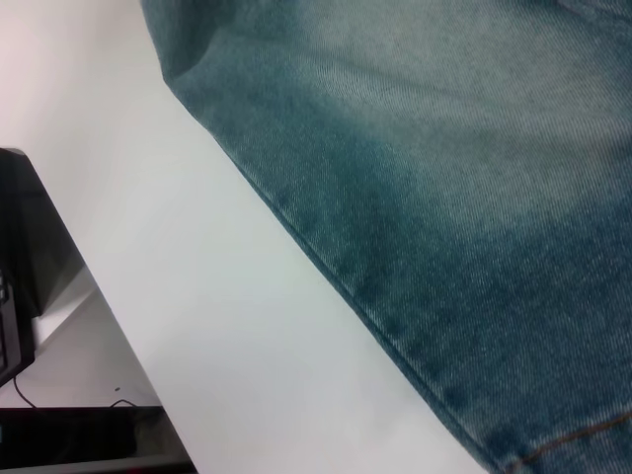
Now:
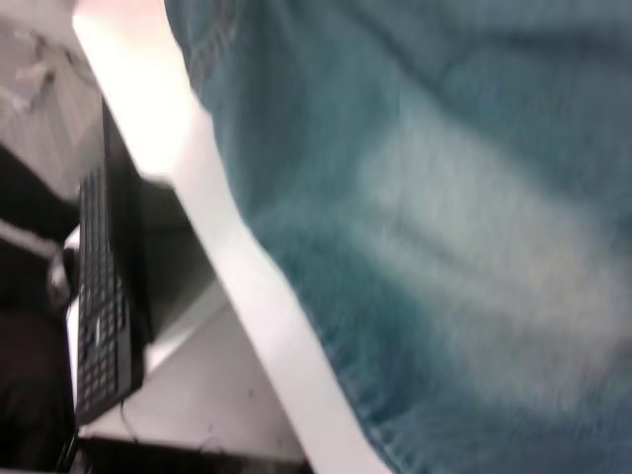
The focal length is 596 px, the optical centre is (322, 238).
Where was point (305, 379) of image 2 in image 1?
[185, 384]
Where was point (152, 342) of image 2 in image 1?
[41, 314]
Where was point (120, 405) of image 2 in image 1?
[13, 380]
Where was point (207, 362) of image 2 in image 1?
[105, 328]
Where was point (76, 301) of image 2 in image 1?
out of view
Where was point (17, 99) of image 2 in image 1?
out of view
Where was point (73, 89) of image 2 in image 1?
out of view
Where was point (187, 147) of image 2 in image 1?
[40, 110]
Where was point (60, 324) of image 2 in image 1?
out of view
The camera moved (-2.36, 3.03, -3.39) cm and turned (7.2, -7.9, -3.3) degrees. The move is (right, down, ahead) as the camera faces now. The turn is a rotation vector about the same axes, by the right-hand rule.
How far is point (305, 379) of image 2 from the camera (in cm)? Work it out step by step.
Same point in image 1: (185, 384)
Lens distortion: small
With the camera's turn undone = (185, 384) rotated by (-7.2, 7.9, 3.3) degrees = (255, 456)
Shift in y = 456 − 379 = 77 px
Pixels from centre = 456 − 238 = 218 px
Depth = (focal length × move down − pixels from centre × move ahead) / shift = (596 × 3.03 − 218 × (-3.39)) / 77 = (1805.88 − (-739.02)) / 77 = 2544.9 / 77 = 33.1 cm
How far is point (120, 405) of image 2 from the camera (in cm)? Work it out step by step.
Same point in image 1: (13, 380)
Lens distortion: small
With the camera's turn undone = (13, 380) rotated by (-7.2, 7.9, 3.3) degrees = (93, 435)
Shift in y = 435 − 405 = 30 px
Pixels from centre = 435 − 238 = 197 px
Depth = (focal length × move down − pixels from centre × move ahead) / shift = (596 × 3.03 − 197 × (-3.39)) / 30 = (1805.88 − (-667.83)) / 30 = 2473.71 / 30 = 82.5 cm
